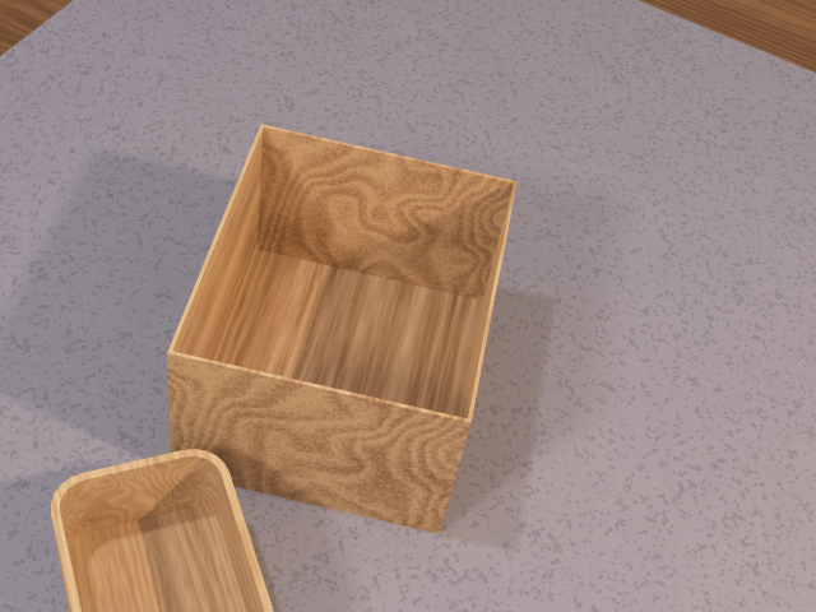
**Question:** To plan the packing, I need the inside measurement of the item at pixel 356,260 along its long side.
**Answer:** 18 centimeters

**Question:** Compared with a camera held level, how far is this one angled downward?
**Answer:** 49°

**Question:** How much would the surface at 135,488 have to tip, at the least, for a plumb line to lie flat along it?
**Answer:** 0°

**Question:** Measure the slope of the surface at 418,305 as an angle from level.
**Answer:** 0°

